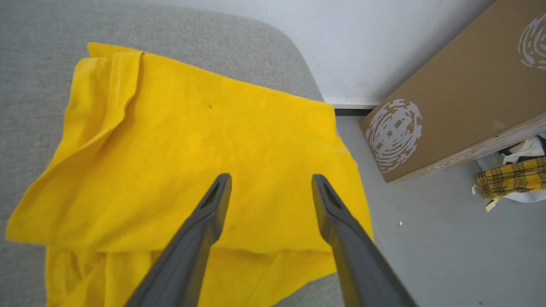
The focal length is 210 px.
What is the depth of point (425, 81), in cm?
55.2
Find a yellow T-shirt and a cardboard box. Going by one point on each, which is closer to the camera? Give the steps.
Yellow T-shirt: pixel (192, 140), depth ≈ 13.6 cm
Cardboard box: pixel (460, 98), depth ≈ 48.2 cm
Depths: 13.6 < 48.2
Closer to the camera: yellow T-shirt
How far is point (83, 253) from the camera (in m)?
0.11
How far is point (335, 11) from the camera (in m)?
0.42
